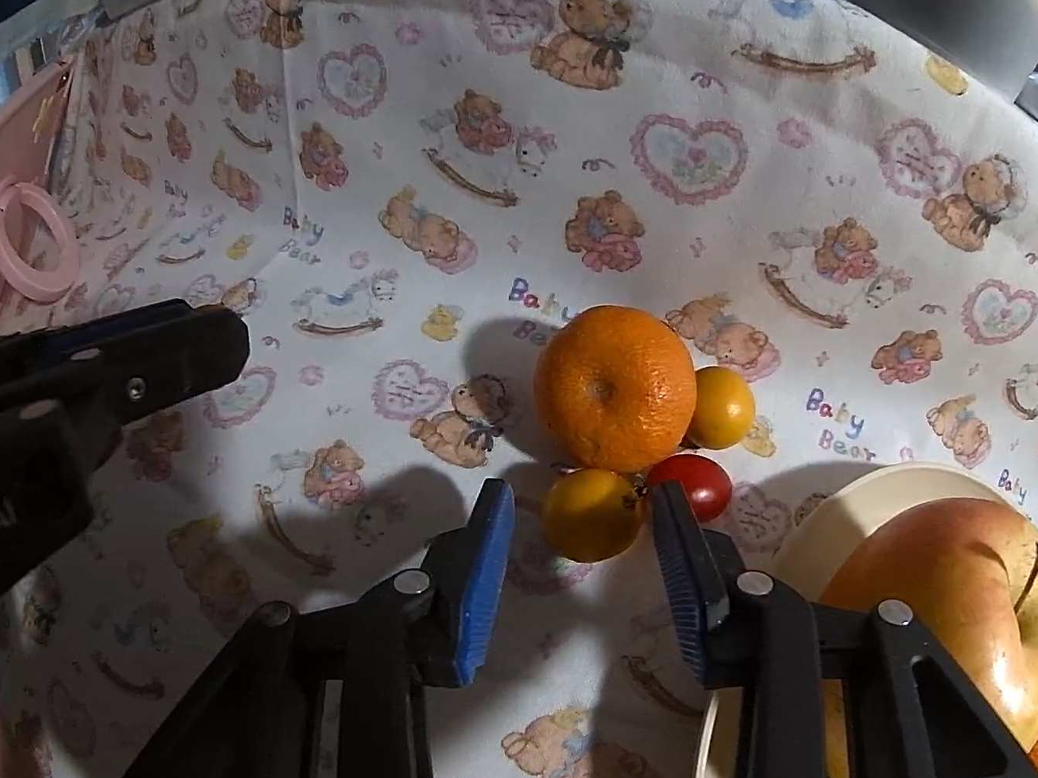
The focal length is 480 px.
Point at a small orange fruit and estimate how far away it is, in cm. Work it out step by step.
Pixel: (614, 380)
Endpoints: (560, 330), (677, 447)
Size in pixels = sqrt((677 - 560)^2 + (447 - 330)^2) = 165 px
Real size ≈ 4.8 cm
Depth = focal length * real size / size in pixels = 480 * 4.8 / 165 = 14.0 cm
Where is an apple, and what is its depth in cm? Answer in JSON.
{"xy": [969, 551], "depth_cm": 7.2}
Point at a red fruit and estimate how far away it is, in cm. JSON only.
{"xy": [705, 484], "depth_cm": 14.0}
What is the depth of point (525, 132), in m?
0.145
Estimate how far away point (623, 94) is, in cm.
12.7
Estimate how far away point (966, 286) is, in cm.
12.8
